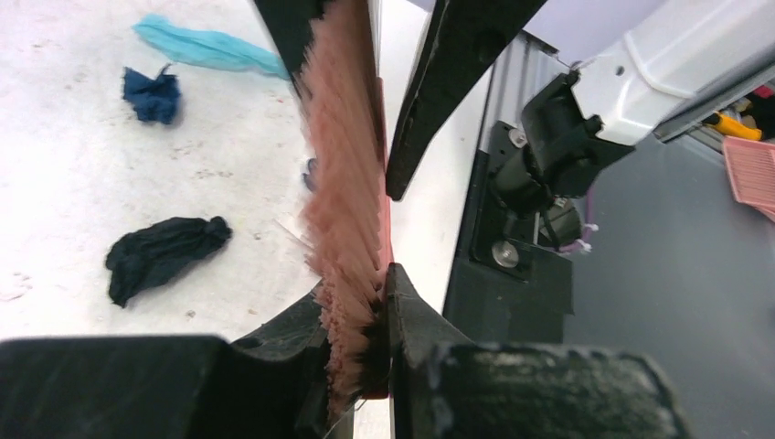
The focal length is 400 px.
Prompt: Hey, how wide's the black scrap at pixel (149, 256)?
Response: 1.6 inches

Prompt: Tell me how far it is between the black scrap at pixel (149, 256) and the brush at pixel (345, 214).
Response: 9.7 inches

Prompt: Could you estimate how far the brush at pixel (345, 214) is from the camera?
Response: 3.9 inches

